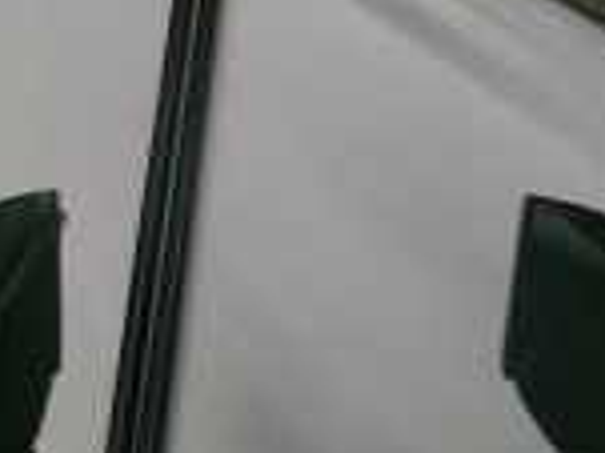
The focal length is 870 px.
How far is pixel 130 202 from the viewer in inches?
7.62

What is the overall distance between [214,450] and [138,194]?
0.063 meters

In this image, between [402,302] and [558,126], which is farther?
[558,126]

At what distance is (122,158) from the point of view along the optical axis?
201mm

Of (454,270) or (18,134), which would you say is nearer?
(454,270)

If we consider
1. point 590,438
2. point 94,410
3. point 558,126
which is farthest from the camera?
point 558,126

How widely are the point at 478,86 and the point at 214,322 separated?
3.22 inches

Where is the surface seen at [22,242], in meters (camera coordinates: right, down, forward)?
(-0.028, 0.002, 0.084)

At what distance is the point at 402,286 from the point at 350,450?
3.5 centimetres

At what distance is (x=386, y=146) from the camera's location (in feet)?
0.641

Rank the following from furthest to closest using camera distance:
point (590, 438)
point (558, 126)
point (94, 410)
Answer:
point (558, 126), point (94, 410), point (590, 438)

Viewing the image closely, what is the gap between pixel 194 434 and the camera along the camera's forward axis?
0.533 feet

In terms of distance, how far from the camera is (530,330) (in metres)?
0.106

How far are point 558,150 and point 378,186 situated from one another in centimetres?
3.8

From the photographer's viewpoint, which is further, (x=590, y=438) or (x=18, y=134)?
(x=18, y=134)

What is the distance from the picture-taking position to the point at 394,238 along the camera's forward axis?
0.182 metres

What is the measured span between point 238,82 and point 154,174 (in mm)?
33

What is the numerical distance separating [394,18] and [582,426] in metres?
0.144

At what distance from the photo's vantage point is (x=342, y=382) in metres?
0.166

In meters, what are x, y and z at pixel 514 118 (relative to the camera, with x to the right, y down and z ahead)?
(0.046, -0.024, 0.197)

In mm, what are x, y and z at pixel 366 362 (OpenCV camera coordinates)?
(12, 25, 167)

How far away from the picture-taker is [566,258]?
3.72 inches

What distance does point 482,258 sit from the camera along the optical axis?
0.178m
